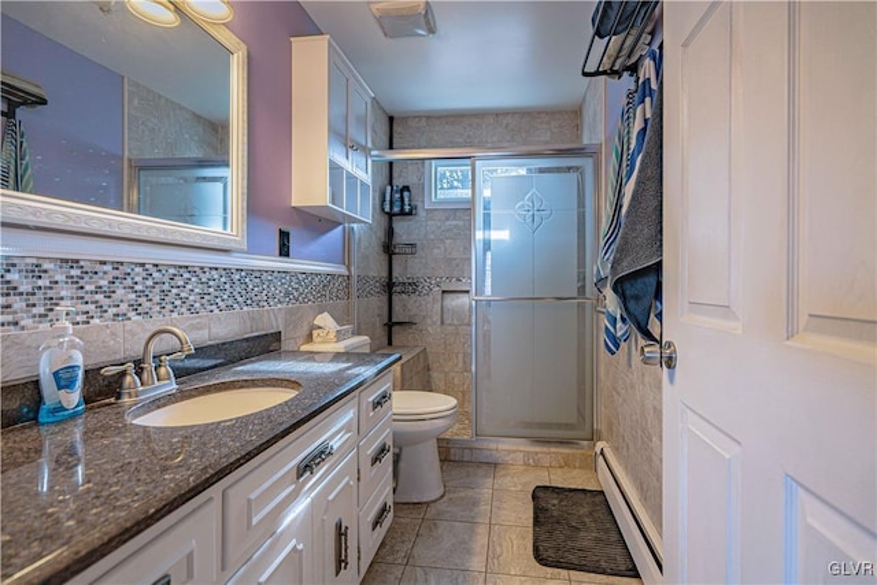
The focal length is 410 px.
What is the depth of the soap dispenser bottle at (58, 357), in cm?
87.6
